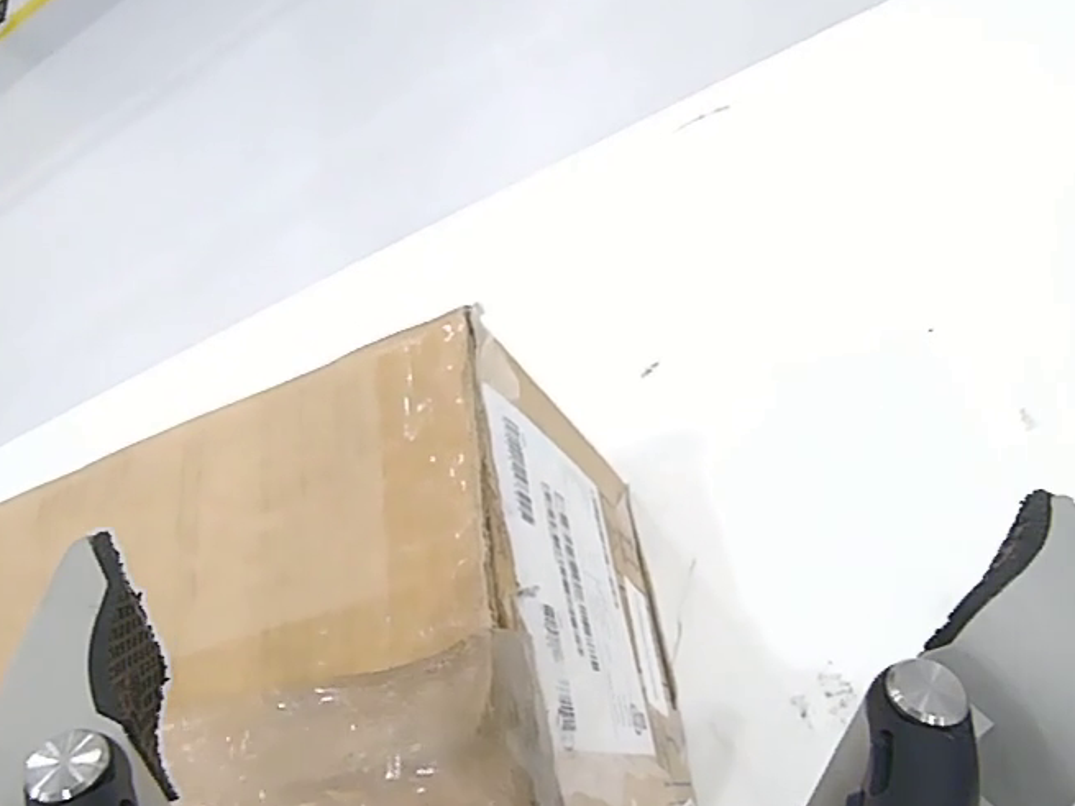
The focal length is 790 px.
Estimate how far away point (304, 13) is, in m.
1.780
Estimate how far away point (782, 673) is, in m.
0.309
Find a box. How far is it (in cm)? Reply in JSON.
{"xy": [420, 724], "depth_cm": 18.0}
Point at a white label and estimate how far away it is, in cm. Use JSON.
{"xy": [552, 503], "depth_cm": 23.9}
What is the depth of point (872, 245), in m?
0.357
